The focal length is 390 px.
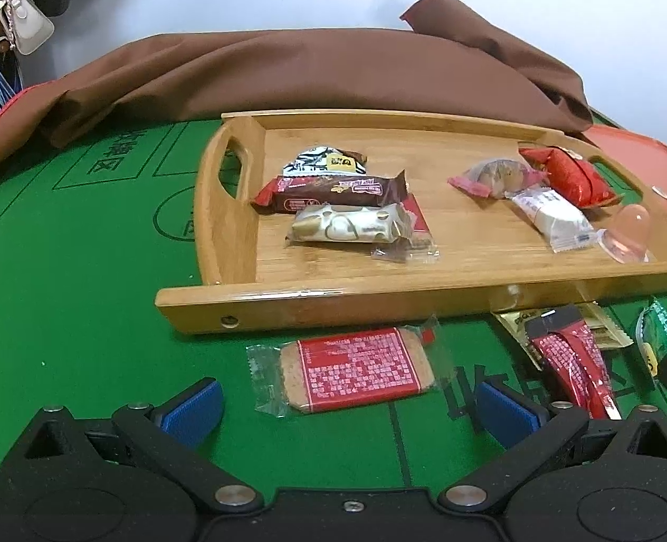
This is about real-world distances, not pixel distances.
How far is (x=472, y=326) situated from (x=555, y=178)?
170 millimetres

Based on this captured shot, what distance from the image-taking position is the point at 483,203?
26.3cm

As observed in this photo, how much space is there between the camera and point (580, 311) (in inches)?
7.32

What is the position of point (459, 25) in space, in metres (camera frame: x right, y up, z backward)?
(0.212, 0.430, -0.562)

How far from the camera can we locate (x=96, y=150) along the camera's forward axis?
35.4 cm

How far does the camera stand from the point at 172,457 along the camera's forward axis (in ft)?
0.229

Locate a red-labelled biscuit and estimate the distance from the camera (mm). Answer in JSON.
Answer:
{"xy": [355, 369], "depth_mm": 161}

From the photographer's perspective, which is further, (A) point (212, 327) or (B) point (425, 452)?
(A) point (212, 327)

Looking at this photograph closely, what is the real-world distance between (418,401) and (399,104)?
1.144 ft

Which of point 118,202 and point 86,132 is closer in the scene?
point 118,202

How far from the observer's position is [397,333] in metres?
0.177

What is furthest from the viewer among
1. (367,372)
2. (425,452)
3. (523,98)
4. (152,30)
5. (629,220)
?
(152,30)

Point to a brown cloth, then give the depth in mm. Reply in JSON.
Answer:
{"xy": [302, 79], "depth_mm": 394}

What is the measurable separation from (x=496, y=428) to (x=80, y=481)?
119 mm

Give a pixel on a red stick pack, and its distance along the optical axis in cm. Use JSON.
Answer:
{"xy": [573, 362], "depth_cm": 14.7}

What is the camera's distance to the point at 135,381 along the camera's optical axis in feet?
0.513

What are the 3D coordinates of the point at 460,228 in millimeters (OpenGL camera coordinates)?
(80, 27, -238)

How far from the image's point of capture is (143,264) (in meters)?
0.218

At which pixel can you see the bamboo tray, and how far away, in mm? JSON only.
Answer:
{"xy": [366, 303], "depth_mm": 171}

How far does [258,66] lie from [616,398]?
0.438 m

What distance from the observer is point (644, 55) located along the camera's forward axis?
789 millimetres
